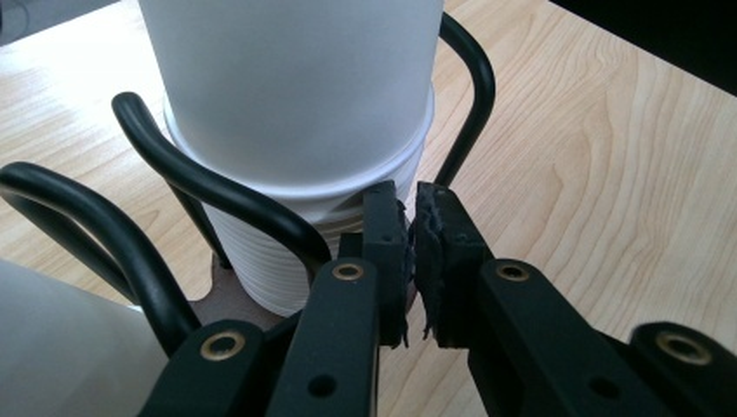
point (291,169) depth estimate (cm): 8.0
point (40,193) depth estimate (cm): 6.5
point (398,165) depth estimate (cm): 9.3
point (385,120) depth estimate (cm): 7.9
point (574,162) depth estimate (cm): 27.0
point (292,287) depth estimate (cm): 13.6
